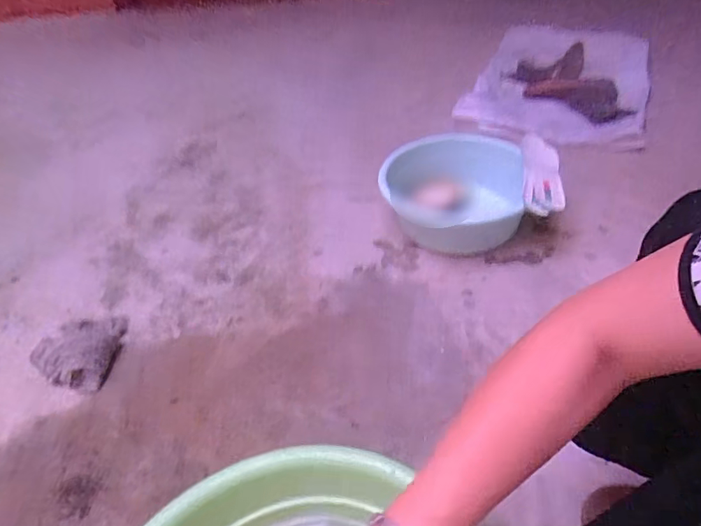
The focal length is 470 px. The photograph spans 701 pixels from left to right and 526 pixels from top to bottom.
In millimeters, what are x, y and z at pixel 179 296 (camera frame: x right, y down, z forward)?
(-307, 60, 903)

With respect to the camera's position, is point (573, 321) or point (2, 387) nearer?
point (573, 321)

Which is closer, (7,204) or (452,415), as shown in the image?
(452,415)

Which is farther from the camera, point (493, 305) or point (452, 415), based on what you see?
point (493, 305)

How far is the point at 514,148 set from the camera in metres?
1.01

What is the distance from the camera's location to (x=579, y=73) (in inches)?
58.58

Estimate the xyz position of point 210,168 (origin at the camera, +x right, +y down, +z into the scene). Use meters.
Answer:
(-0.349, -0.242, 1.247)

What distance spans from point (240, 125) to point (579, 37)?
4.174 ft

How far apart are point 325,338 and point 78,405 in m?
0.37

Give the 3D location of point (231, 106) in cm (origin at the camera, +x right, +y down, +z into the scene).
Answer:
(-37.4, -50.5, 157.1)

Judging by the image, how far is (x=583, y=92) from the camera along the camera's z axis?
1.37 m

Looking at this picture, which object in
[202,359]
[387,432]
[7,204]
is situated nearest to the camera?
[387,432]

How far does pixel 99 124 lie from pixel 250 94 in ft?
1.71

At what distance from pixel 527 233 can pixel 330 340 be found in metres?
0.44

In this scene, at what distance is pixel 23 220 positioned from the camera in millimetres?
1128

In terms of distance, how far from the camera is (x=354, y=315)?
2.690ft

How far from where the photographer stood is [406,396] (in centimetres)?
68.2

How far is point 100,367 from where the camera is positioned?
77.1 centimetres

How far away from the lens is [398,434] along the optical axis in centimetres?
64.1

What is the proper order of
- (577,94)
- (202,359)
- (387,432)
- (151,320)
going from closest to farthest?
(387,432)
(202,359)
(151,320)
(577,94)

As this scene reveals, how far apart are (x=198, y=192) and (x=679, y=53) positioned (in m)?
1.57

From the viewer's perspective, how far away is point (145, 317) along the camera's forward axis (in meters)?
0.87

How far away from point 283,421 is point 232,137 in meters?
0.95
